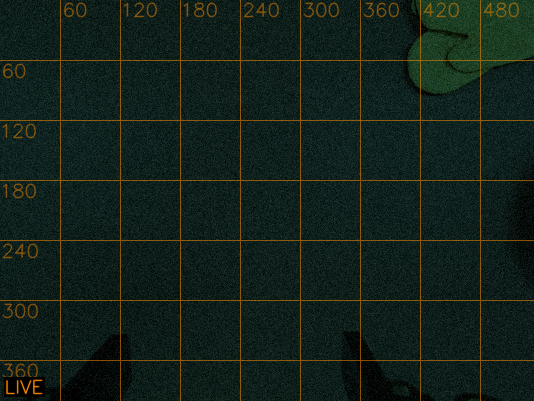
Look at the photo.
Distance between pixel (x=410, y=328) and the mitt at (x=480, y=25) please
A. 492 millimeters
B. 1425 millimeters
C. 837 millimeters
A
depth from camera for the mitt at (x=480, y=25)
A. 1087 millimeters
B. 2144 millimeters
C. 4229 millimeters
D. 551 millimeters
D
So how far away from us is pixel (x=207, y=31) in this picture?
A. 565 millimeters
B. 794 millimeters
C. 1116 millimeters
A
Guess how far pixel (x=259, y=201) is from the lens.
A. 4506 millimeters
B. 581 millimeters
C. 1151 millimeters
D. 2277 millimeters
B
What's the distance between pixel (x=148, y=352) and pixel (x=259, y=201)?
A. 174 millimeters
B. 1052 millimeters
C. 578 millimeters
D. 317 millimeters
D
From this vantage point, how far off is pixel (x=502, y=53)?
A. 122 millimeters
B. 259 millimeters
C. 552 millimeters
C
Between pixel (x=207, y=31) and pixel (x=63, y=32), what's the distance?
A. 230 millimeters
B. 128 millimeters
A
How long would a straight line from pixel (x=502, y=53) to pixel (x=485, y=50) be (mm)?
28 millimeters.
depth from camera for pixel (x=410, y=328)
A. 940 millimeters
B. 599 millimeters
B
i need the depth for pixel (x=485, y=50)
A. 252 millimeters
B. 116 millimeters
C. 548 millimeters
C
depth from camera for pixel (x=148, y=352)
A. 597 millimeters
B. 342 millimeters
A
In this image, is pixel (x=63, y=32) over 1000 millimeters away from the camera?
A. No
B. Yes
A
